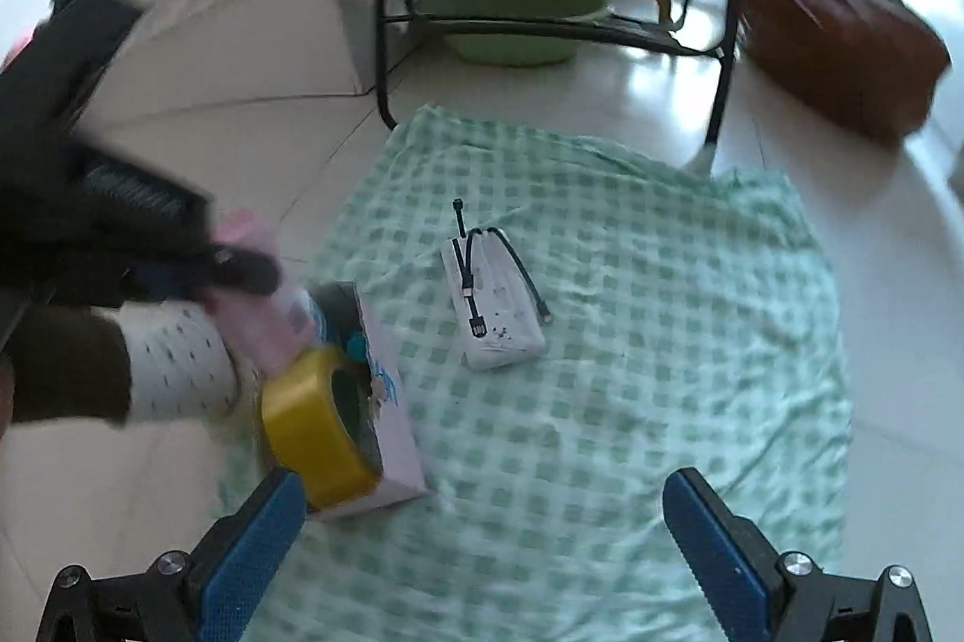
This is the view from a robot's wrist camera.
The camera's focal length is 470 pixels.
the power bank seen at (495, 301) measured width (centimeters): 7.9
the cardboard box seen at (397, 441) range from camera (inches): 14.5
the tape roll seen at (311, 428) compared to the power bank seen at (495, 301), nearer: tape roll
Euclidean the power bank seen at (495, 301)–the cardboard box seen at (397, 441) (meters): 0.170
